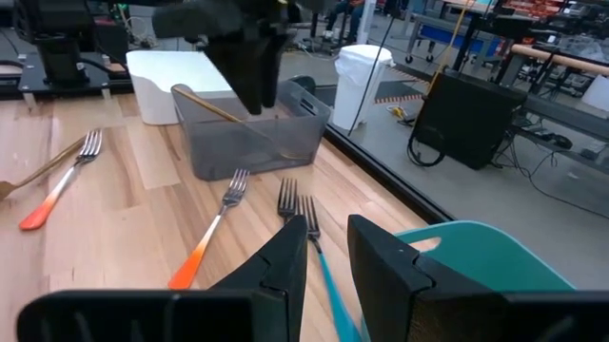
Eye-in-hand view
How much should the hand move up or down, in its own frame, to line up with the teal plastic bin at (477, 250), in meters? Number only. Count up as positive.
-0.105
Estimate the distance between the fingertips and the slim metal fork at (181, 281). (Unit: meters) Number only.
0.213
tcp to the teal plastic bin at (477, 250) along the approach axis, how far
(Unit: meters) Number only.
0.136
Does reaching the teal plastic bin at (477, 250) mean moving the hand left or right?
right
